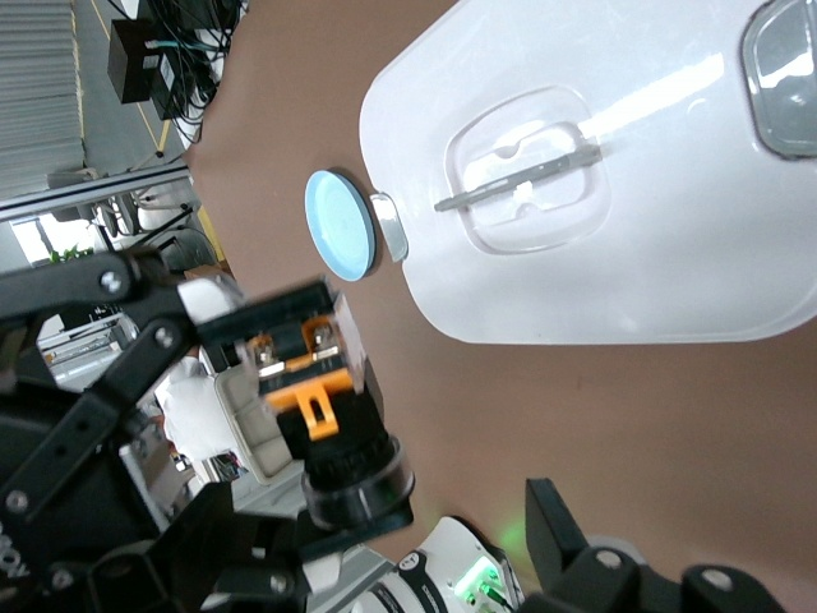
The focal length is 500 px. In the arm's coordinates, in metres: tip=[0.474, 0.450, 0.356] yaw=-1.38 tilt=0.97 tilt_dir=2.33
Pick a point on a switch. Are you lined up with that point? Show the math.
Switch: at (317, 409)
Spot straight below the gripper: (378, 488)
Offset right in the image ≈ -0.004 m
Offset up in the image ≈ 0.044 m
Image right, in the arm's axes = (cos(yaw), sin(yaw)) = (cos(-1.38), sin(-1.38)) = (0.190, -0.982)
Image up, in the arm's axes = (-sin(yaw), cos(yaw)) = (0.982, 0.190)
Move = offset right × image right + offset up × image up = -0.004 × (0.190, -0.982) + 0.044 × (0.982, 0.190) = (0.042, 0.012) m
Target = tip + move = (0.474, 0.450) + (0.042, 0.012) = (0.516, 0.462) m
Distance to move = √(0.042² + 0.012²) = 0.044 m
Lined up (within 0.02 m)? 0.044 ≥ 0.02, so no
